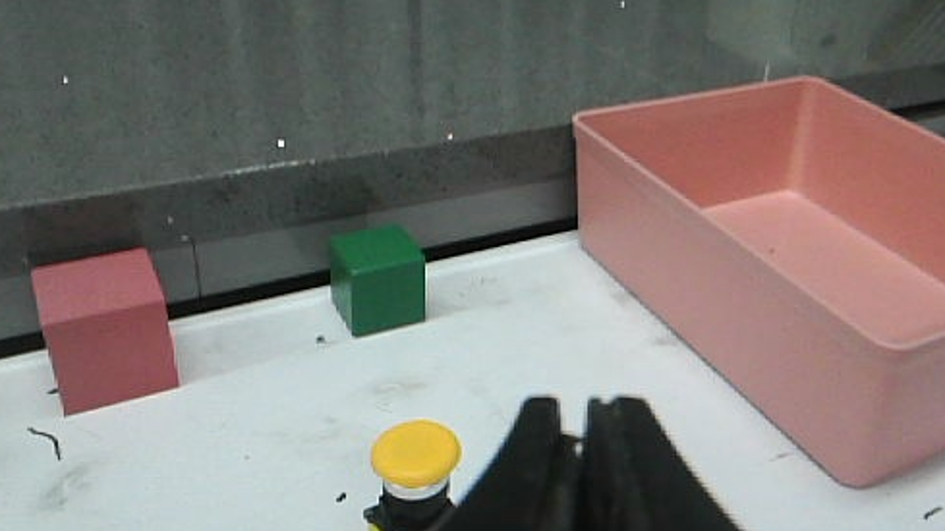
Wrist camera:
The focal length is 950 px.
Suppose a life-size photo of the pink cube at (101, 302) is scaled to the real-world size of the pink bin at (891, 292). Does it get enlarged?
A) no B) yes
B)
Is it a mistake to try to cover the pink bin at (891, 292) with a cloth cut exactly to the outline of the pink cube at (101, 302)?
A) no B) yes
B)
If each half of the frame held a separate inventory, which half's inventory, left or right, would be missing the pink bin at (891, 292)?
A) left B) right
A)
If you read the photo like a line of Hebrew text, does the pink cube at (101, 302) come after or before the middle?
A) after B) before
A)
